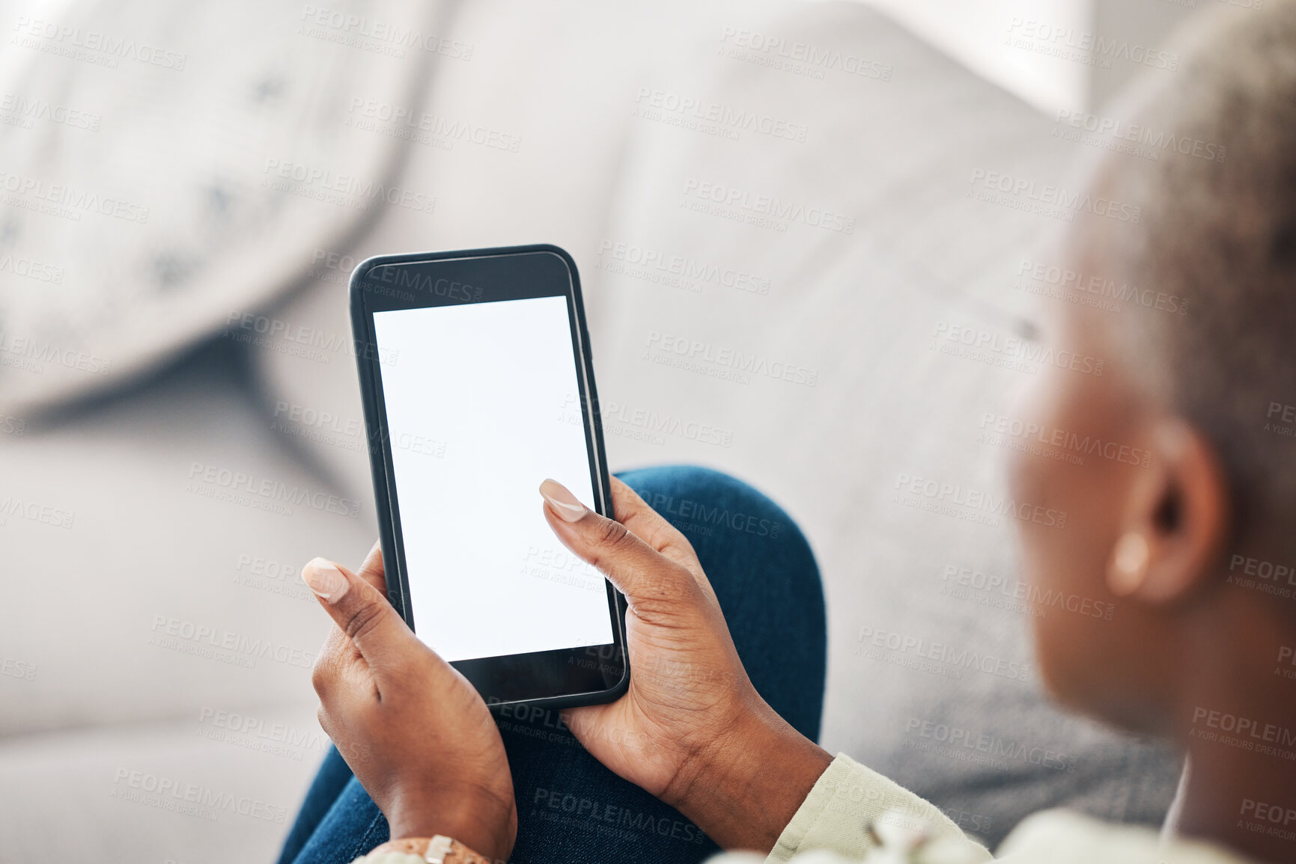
Prompt: For pixel (1184,366) and the smartphone, whose distance to the camera is larger?
Response: smartphone

Prompt: Depth check: is pixel (54,666) in front of pixel (555,269) from the camera's point of view? (Y/N)
Response: N

Prompt: So how far away from us is pixel (1278,456) in this picture? Measure in cm. Leave out the unit.
Response: 19.5

